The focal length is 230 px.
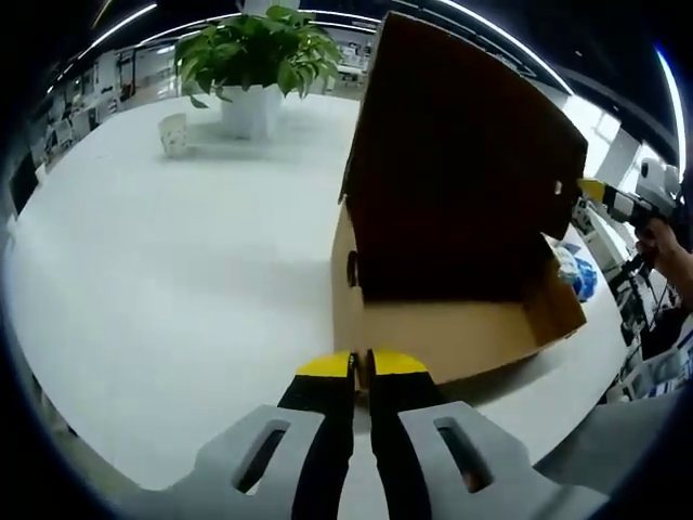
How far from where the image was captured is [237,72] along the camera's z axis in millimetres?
271

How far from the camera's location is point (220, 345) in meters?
0.170

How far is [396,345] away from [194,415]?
199 millimetres

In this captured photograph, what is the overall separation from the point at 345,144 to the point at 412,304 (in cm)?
40.0

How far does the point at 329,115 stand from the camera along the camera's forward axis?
62.5cm

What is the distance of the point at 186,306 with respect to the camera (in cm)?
18.2

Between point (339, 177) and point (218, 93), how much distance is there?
0.303 m

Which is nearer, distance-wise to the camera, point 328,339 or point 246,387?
point 246,387

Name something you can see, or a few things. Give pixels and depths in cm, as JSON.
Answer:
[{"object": "brown cardboard shoe box", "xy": [433, 325], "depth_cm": 21.6}, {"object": "white office table", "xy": [164, 271], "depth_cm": 19.6}]

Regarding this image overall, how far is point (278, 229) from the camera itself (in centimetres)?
27.5

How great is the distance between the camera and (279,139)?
0.446 m

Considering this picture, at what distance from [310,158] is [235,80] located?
22.4cm

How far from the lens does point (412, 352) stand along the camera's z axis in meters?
0.196

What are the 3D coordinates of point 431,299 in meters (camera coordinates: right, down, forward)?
(0.081, 0.051, 0.235)

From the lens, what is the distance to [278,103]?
41.3 cm

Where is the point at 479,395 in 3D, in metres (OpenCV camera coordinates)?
(0.131, 0.153, 0.183)

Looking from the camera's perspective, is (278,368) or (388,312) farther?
(388,312)

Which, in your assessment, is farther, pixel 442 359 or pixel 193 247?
pixel 193 247
